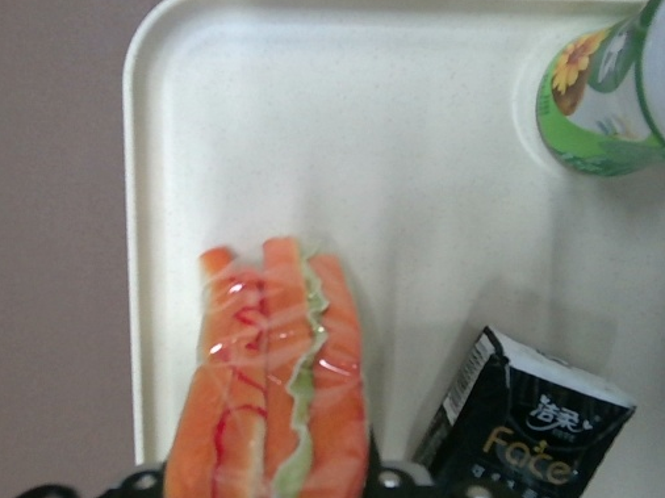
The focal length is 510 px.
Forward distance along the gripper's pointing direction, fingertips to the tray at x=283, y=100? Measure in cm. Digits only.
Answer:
4.1
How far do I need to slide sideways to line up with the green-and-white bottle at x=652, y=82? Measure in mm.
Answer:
right: 86
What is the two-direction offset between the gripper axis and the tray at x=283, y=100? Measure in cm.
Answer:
left: 0.2, then up: 10.6
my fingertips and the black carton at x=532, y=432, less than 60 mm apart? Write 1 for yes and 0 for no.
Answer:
0
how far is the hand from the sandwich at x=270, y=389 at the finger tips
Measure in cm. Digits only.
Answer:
3.3
